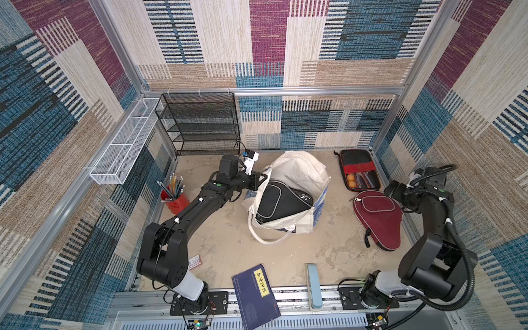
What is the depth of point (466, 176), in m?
0.689
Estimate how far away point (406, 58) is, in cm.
87.3
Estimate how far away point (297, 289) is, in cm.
78.9
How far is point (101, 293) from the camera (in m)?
0.714
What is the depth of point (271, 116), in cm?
109.4
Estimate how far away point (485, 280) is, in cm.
64.5
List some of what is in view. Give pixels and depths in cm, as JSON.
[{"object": "dark blue book", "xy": [257, 302], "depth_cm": 74.1}, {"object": "small red white card", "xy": [197, 261], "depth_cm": 83.5}, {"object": "white wire mesh basket", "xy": [116, 164], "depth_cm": 72.0}, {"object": "black wire mesh shelf", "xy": [194, 124], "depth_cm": 111.3}]
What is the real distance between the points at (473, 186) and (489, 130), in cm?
17.4
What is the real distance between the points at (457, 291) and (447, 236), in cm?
10.5
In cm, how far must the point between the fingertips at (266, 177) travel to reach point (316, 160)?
21.5
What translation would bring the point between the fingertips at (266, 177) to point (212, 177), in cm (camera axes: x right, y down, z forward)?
-18.1, -0.6, -15.5
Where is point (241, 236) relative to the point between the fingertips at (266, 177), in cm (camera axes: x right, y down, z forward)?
-11.0, 26.2, 6.6
